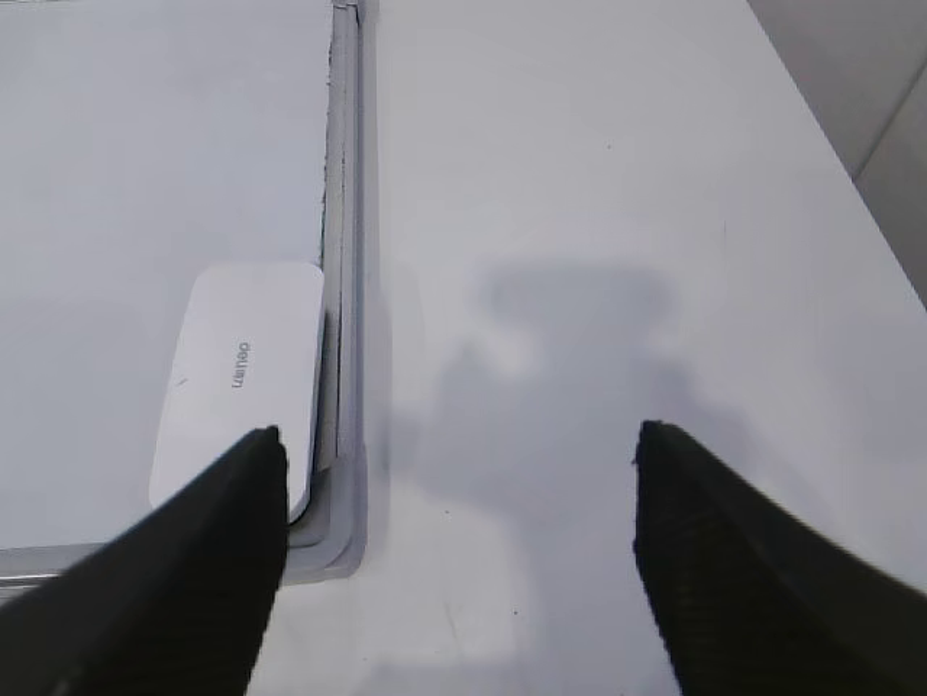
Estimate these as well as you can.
(1) For the shortest reach from an image edge to the white rounded-rectangular plastic eraser @ (239, 383), should the arm enter from the right or left edge?
Solution: Left
(2) Suppose the gripper grabbed at its current spot and missed the white rounded-rectangular plastic eraser @ (239, 383); from the camera's view, was the white rounded-rectangular plastic eraser @ (239, 383) to the left or right of the miss?
Solution: Left
(3) For someone looking through this camera's viewfinder, is the large white dry-erase blackboard @ (144, 176) on their right or left?
Solution: Left
